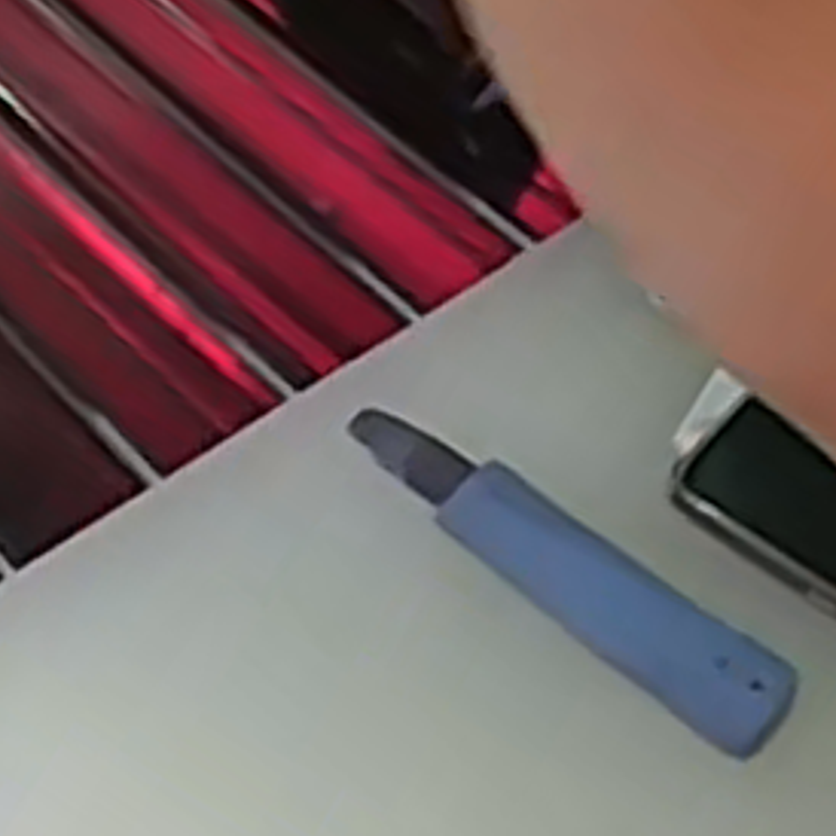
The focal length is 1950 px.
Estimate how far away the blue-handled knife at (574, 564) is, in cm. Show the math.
Edge pixels: (350, 425), (781, 725)
Real size across the view ≈ 16.0 cm
Size in the image = √((781 − 350)² + (725 − 425)²) = 525 px
Distance from the camera = focal length × real size / size in the image = 1950 × 16.0 / 525 = 59.4 cm
